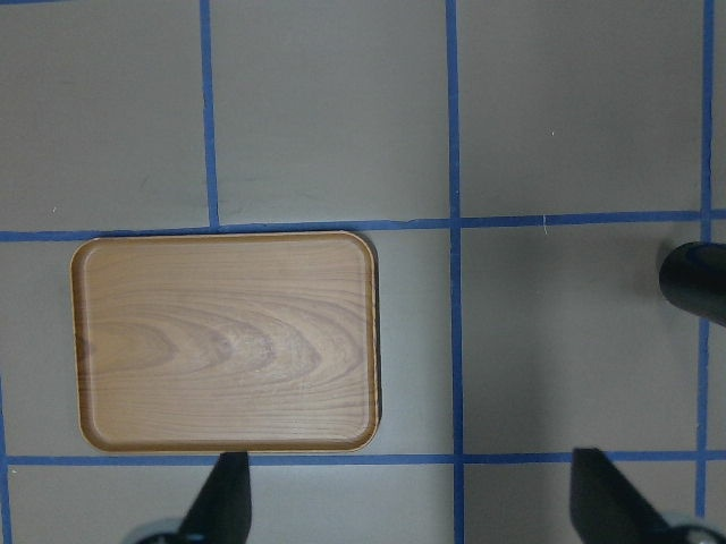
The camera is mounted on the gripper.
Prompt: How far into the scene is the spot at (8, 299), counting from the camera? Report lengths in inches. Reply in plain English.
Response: The distance from the camera to the spot at (8, 299) is 21.6 inches.

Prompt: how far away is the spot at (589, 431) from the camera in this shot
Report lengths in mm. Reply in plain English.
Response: The spot at (589, 431) lies at roughly 528 millimetres from the camera.

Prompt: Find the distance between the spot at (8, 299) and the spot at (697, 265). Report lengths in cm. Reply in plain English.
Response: The real-world distance between the spot at (8, 299) and the spot at (697, 265) is approximately 66.9 centimetres.

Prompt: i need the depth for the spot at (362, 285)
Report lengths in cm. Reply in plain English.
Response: The spot at (362, 285) sits 52.8 centimetres from the camera.

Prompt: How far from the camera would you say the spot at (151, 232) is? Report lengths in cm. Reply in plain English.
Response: Measured from the camera, the spot at (151, 232) is 53.7 centimetres away.

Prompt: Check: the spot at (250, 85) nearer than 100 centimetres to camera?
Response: yes

